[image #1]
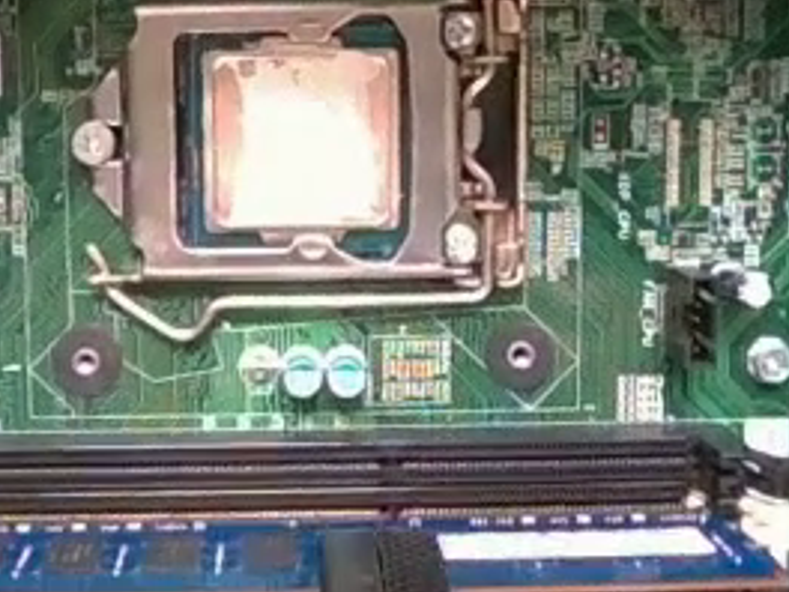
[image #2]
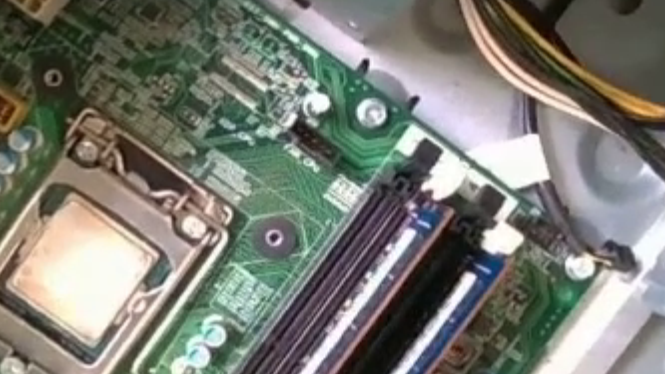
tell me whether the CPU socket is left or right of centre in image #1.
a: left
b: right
a
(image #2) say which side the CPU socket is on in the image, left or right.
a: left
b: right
a
